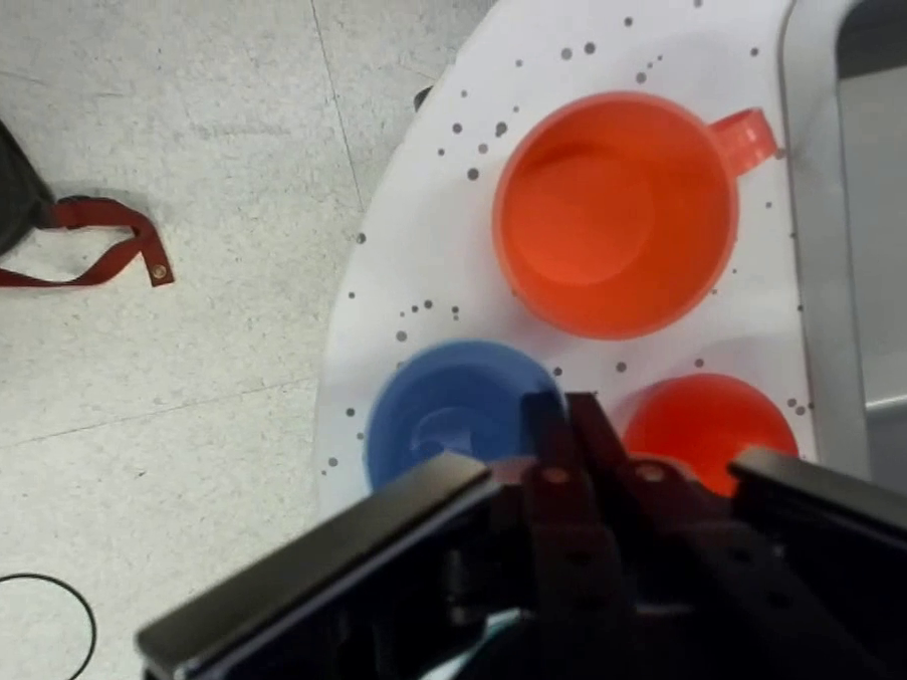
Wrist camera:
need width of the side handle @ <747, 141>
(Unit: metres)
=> 0.014 meters.
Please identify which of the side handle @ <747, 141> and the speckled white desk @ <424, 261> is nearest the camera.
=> The side handle.
